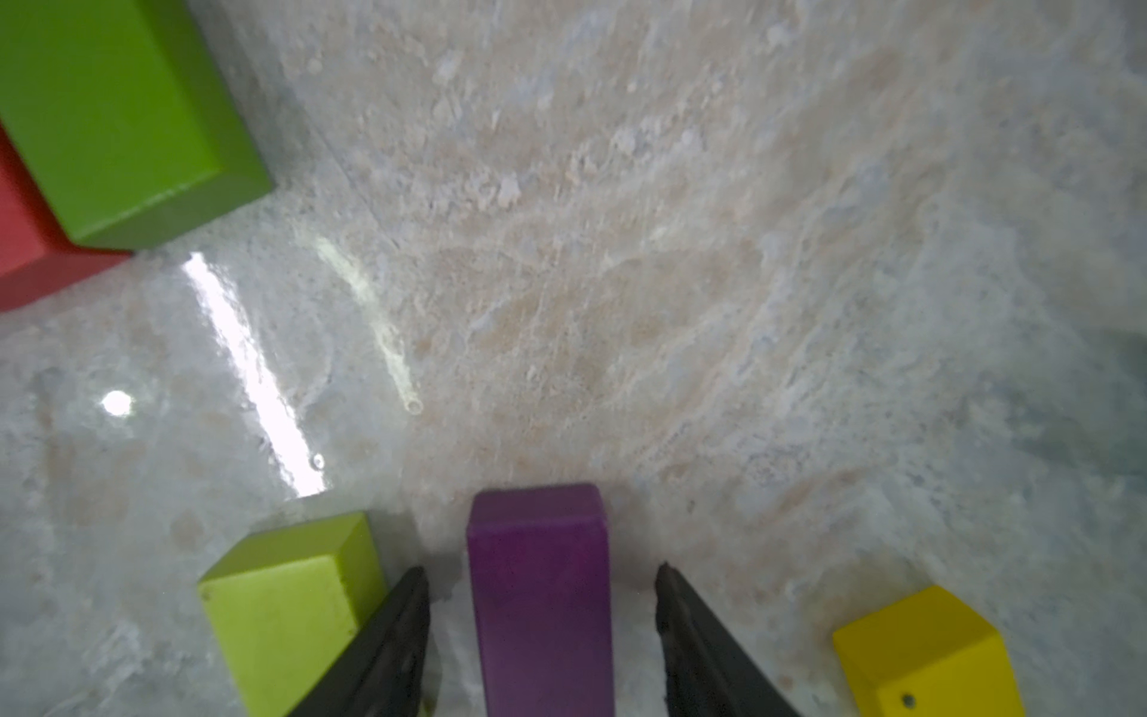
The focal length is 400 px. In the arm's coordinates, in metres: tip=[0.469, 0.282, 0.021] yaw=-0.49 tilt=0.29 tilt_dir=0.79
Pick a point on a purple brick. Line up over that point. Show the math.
Purple brick: at (535, 533)
Spot straight below the gripper: (551, 587)
Gap right in the image ≈ -0.004 m
Gap up in the image ≈ 0.020 m
Image right, in the arm's axes = (cos(yaw), sin(yaw)) = (cos(-0.49), sin(-0.49)) = (0.882, -0.471)
Image up, in the arm's axes = (-sin(yaw), cos(yaw)) = (0.471, 0.882)
Move = gap right * image right + gap up * image up = -0.004 * (0.882, -0.471) + 0.020 * (0.471, 0.882) = (0.006, 0.020) m
New position = tip + move = (0.469, 0.282) + (0.006, 0.020) = (0.475, 0.302) m
Distance to move = sqrt(0.006^2 + 0.020^2) = 0.021 m
Already lined up (within 0.02 m)? 0.021 >= 0.02, so no
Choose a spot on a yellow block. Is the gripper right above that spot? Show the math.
Yellow block: at (922, 655)
Spot straight below the gripper: (551, 587)
Gap right in the image ≈ 0.086 m
Gap up in the image ≈ -0.013 m
Image right, in the arm's axes = (cos(yaw), sin(yaw)) = (cos(-0.49), sin(-0.49)) = (0.882, -0.471)
Image up, in the arm's axes = (-sin(yaw), cos(yaw)) = (0.471, 0.882)
Move = gap right * image right + gap up * image up = 0.086 * (0.882, -0.471) + (-0.013) * (0.471, 0.882) = (0.070, -0.052) m
New position = tip + move = (0.469, 0.282) + (0.070, -0.052) = (0.539, 0.230) m
Distance to move = sqrt(0.070^2 + (-0.052)^2) = 0.087 m
Lined up (within 0.02 m)? 0.087 >= 0.02, so no
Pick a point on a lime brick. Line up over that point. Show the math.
Lime brick: at (121, 120)
Spot straight below the gripper: (551, 587)
Gap right in the image ≈ -0.069 m
Gap up in the image ≈ 0.090 m
Image right, in the arm's axes = (cos(yaw), sin(yaw)) = (cos(-0.49), sin(-0.49)) = (0.882, -0.471)
Image up, in the arm's axes = (-sin(yaw), cos(yaw)) = (0.471, 0.882)
Move = gap right * image right + gap up * image up = -0.069 * (0.882, -0.471) + 0.090 * (0.471, 0.882) = (-0.018, 0.112) m
New position = tip + move = (0.469, 0.282) + (-0.018, 0.112) = (0.451, 0.394) m
Distance to move = sqrt((-0.018)^2 + 0.112^2) = 0.113 m
Already lined up (within 0.02 m)? 0.113 >= 0.02, so no
